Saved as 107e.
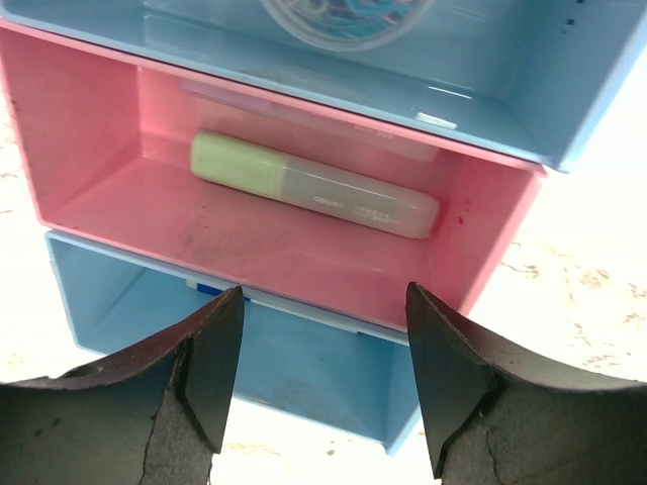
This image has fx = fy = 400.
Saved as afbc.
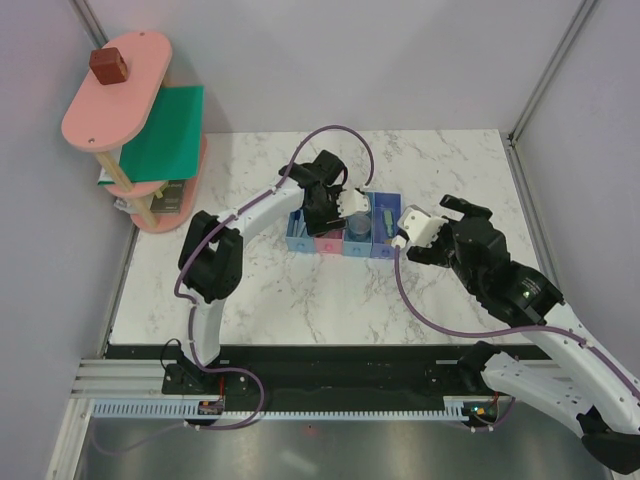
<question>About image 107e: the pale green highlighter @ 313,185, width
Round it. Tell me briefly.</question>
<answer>About 2 centimeters across.</answer>
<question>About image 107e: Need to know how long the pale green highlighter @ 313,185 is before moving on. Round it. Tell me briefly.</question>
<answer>I'd put the pale green highlighter @ 313,185 at 12 centimeters.</answer>
